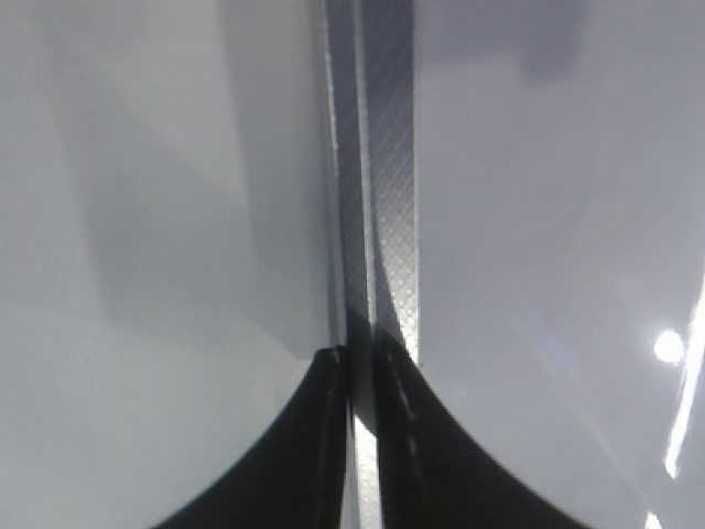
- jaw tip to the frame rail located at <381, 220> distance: 1.5 in
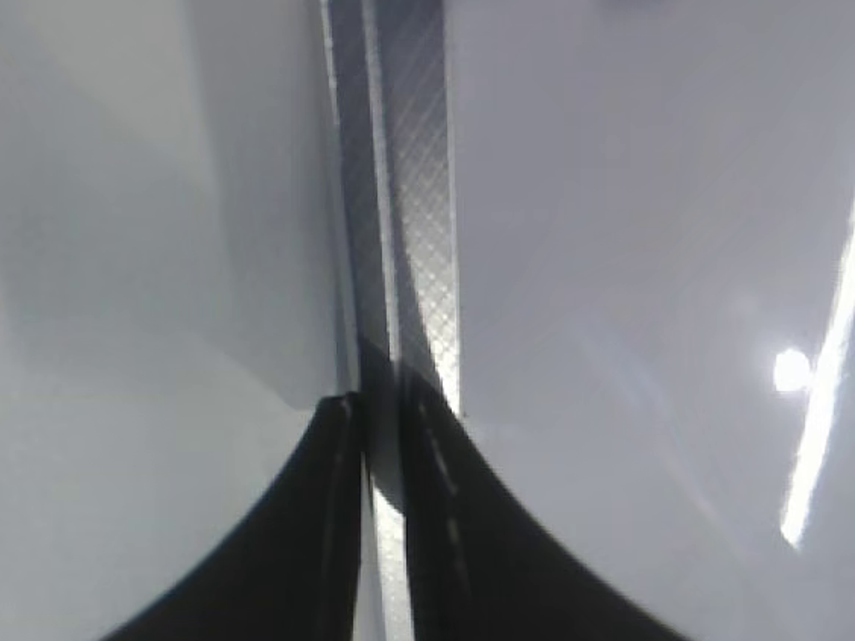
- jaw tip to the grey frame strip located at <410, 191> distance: 1.7 in
